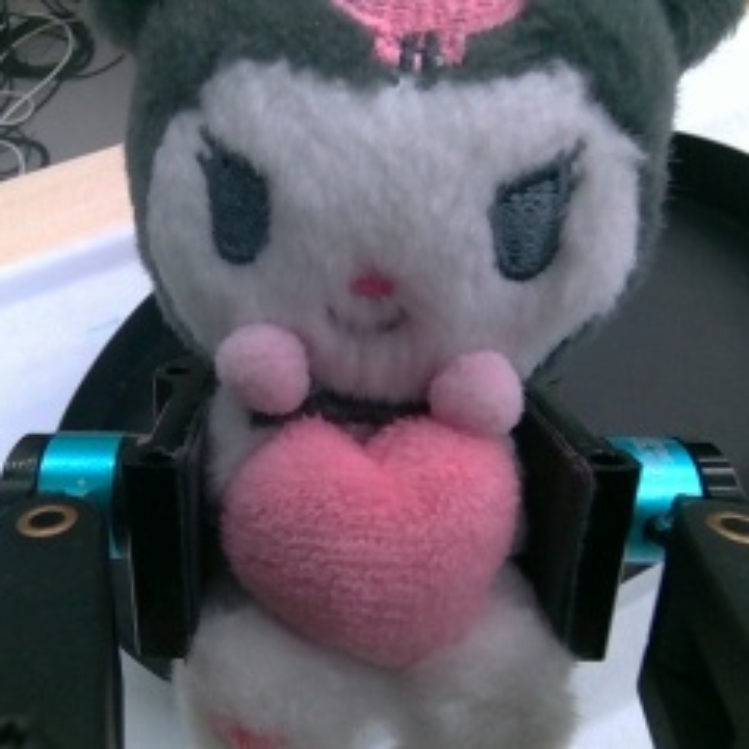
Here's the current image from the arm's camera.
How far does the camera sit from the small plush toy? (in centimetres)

approximately 5.8 centimeters

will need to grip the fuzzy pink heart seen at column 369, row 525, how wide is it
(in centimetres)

approximately 3.0 centimeters

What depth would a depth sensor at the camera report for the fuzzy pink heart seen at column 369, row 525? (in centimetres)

approximately 6.8 centimeters

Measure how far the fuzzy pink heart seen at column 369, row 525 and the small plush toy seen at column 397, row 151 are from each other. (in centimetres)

approximately 3.6 centimeters

